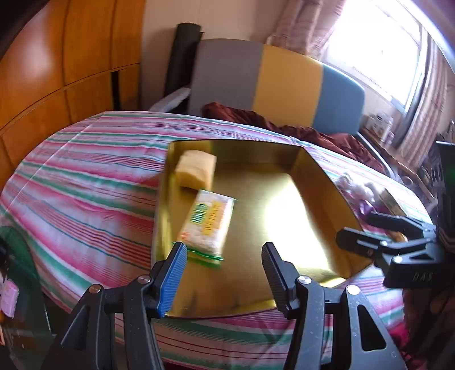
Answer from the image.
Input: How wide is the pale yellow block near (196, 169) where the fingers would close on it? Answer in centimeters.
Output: Maybe 6.1 centimeters.
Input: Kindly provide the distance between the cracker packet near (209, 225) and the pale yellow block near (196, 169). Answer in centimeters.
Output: My estimate is 9.7 centimeters.
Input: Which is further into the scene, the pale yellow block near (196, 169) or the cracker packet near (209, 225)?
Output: That would be the pale yellow block.
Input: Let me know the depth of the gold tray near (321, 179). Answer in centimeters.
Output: Approximately 28.7 centimeters.
